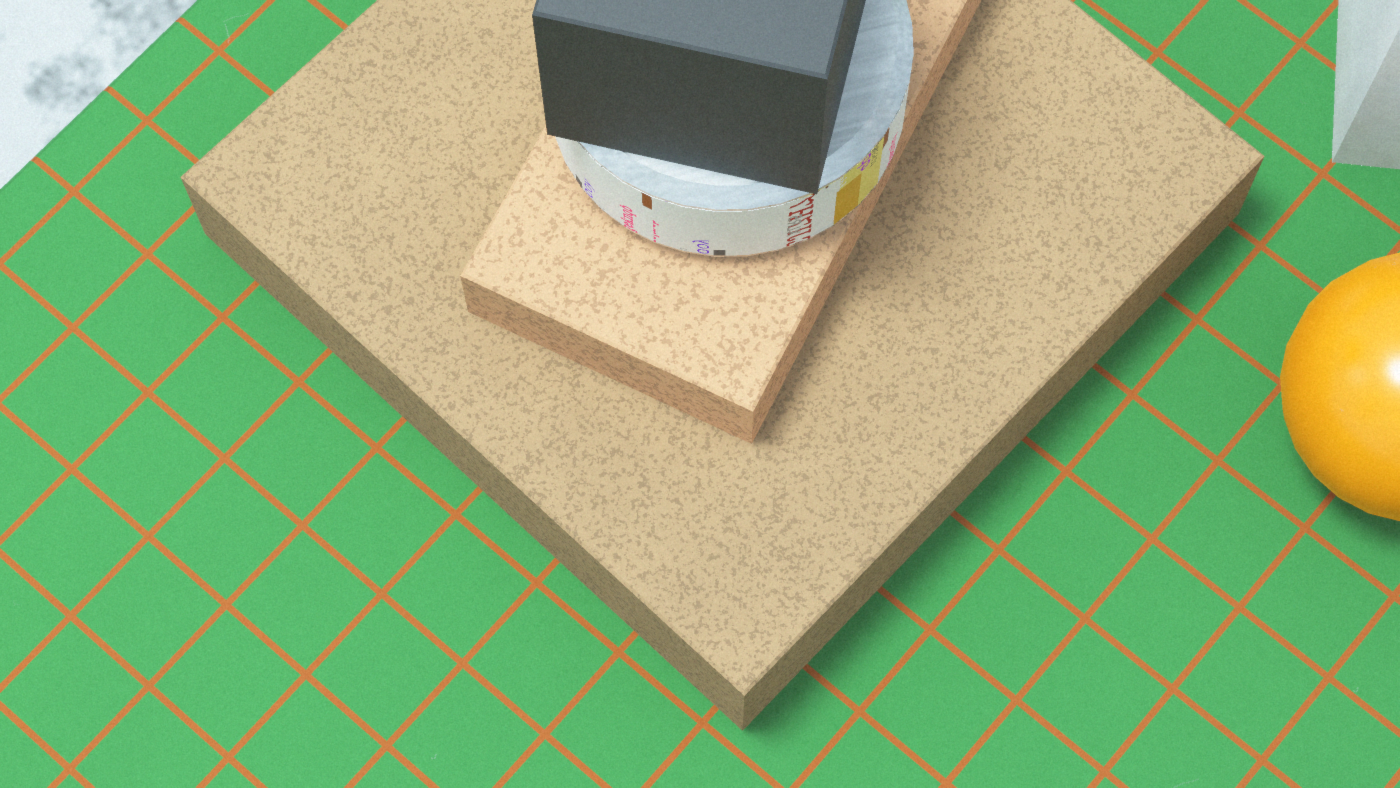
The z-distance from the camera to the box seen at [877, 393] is 65.2 cm.
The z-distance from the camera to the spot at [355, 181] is 67.1 cm.
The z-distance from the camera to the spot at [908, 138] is 67.2 cm.
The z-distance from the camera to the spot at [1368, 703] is 66.2 cm.
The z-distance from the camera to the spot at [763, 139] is 58.4 cm.
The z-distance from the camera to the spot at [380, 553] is 67.6 cm.
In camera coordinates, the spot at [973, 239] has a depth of 66.5 cm.
